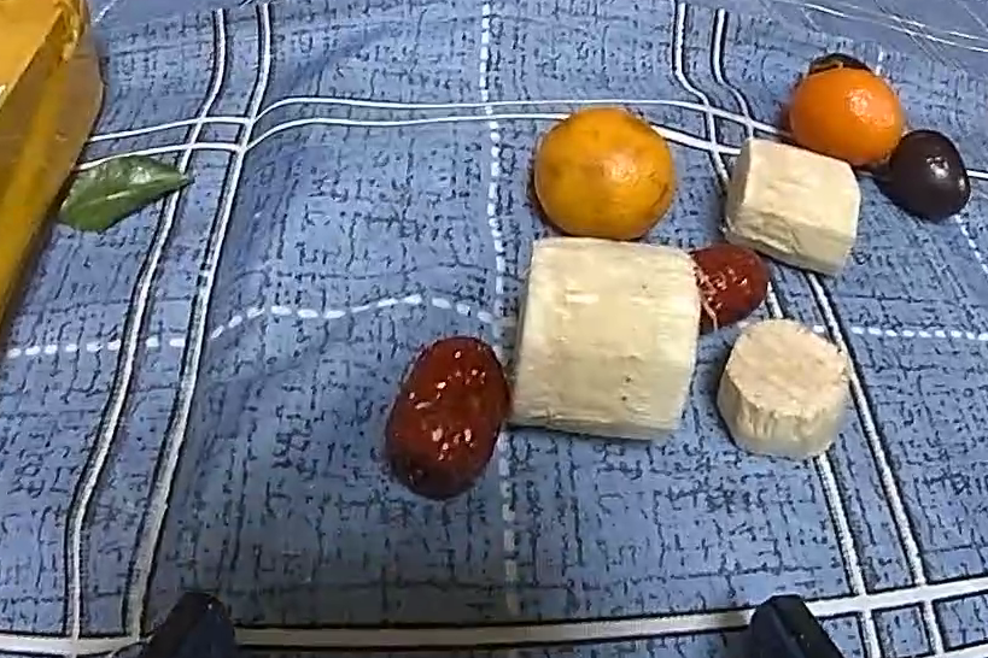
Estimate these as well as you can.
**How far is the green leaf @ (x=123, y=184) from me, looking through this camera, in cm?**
17.6 centimeters or so.

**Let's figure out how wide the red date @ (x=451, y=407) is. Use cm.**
Somewhere near 1.9 centimeters.

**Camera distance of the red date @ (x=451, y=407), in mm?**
The depth is 127 millimeters.

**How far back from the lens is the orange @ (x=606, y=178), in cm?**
Close to 15.8 centimeters.

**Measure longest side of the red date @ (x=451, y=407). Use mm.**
31 millimeters.

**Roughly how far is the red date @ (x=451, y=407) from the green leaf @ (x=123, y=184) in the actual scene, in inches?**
It comes to 4.7 inches.

